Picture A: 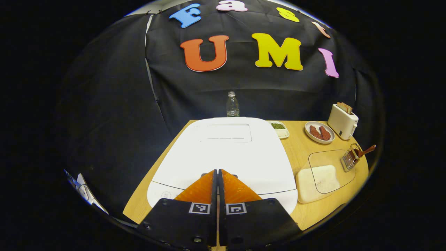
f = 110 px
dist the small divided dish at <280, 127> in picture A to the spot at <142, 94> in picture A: 861 millimetres
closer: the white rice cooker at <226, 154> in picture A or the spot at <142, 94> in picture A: The white rice cooker at <226, 154> in picture A
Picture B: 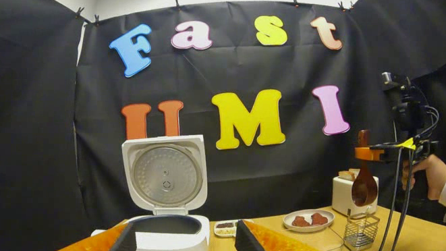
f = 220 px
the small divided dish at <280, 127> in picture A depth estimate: 532 millimetres
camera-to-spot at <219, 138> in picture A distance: 238 millimetres
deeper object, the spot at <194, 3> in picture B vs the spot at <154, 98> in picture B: The spot at <194, 3> in picture B
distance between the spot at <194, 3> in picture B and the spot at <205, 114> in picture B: 843 millimetres
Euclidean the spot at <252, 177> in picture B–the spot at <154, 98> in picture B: 634 millimetres
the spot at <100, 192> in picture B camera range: 881 millimetres
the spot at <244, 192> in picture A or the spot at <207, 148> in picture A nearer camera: The spot at <244, 192> in picture A
